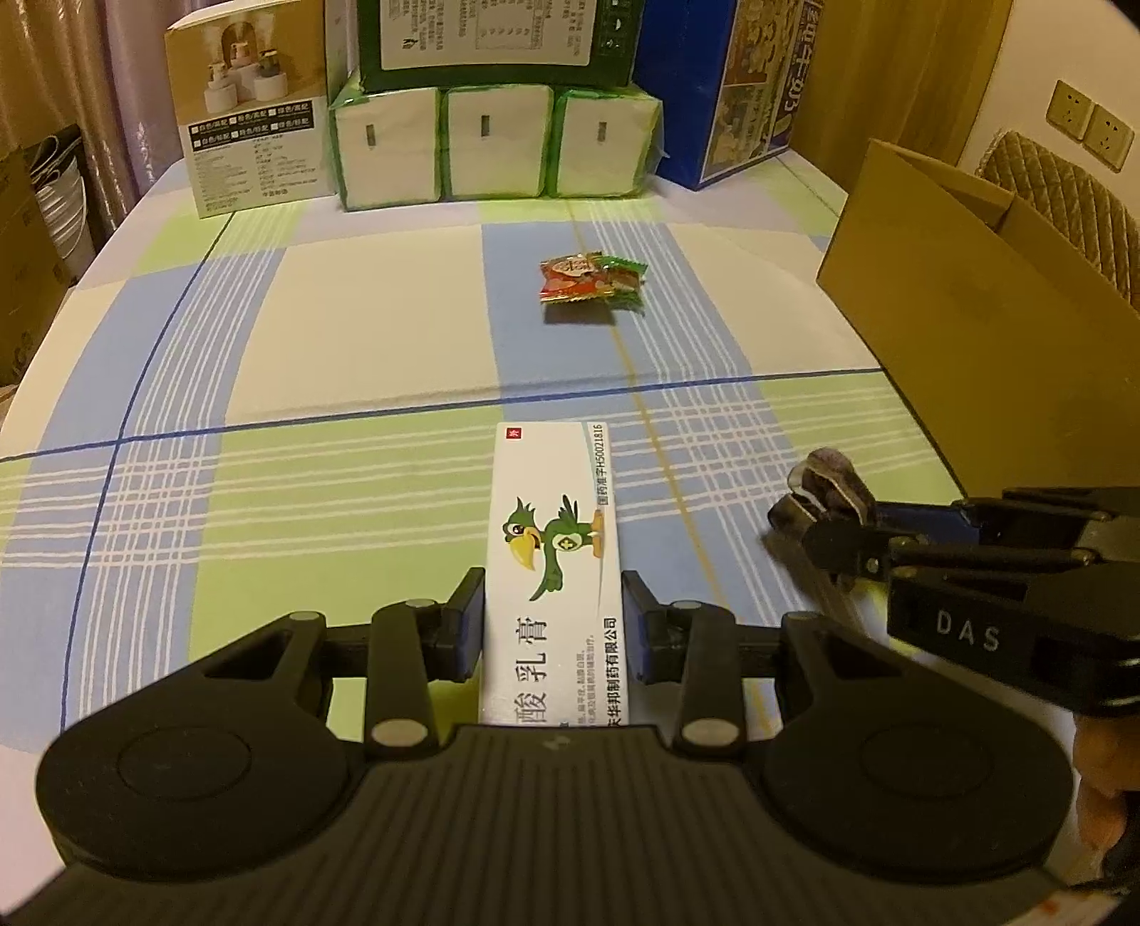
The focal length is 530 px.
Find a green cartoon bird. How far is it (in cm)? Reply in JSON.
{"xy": [563, 535], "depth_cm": 15.2}
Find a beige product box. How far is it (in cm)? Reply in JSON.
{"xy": [258, 72], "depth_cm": 27.7}
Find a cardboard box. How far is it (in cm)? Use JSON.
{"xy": [1011, 390], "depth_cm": 20.5}
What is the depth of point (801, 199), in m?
0.477
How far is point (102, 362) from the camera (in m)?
0.252
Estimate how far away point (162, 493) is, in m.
0.207
